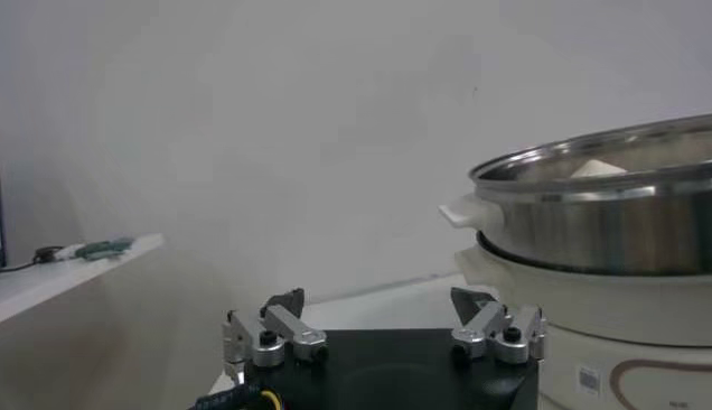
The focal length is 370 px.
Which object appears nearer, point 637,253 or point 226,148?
point 637,253

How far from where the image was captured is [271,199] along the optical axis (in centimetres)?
71.1

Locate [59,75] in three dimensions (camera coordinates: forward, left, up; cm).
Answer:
(69.1, 55.6, 24.2)

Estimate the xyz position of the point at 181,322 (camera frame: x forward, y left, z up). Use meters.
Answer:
(0.774, 0.369, -0.247)

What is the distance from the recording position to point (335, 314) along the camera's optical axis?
66.0 centimetres

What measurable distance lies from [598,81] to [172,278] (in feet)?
2.898

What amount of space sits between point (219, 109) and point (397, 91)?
32.8 cm

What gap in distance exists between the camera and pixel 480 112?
0.656 metres

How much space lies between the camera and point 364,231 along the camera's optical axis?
711 mm

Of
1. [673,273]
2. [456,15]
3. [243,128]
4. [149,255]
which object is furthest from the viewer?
[149,255]

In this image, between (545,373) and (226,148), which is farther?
(226,148)

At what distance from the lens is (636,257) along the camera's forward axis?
25.4cm

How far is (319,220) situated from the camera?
71.2cm

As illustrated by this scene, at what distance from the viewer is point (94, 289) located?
773 mm

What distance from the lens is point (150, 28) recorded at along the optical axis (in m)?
0.666

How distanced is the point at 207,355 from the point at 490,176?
696 mm

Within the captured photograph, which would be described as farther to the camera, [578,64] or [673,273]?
[578,64]

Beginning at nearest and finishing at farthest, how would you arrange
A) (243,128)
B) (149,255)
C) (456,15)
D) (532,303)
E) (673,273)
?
(673,273), (532,303), (456,15), (243,128), (149,255)

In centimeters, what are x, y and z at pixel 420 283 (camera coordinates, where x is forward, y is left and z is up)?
(70.5, -12.3, -15.1)

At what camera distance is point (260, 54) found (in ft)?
2.172

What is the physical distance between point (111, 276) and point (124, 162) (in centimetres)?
24.3

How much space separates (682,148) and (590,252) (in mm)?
279

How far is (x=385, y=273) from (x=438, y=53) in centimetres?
41.4
